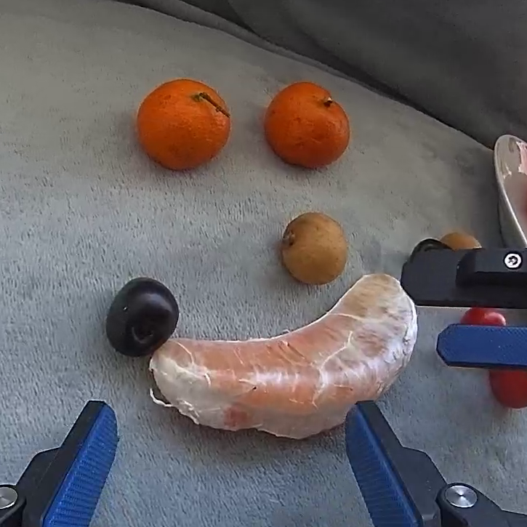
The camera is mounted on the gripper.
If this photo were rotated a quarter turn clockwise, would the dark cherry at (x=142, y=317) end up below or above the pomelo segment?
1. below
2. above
2
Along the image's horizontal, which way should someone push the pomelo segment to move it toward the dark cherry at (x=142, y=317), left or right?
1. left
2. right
1
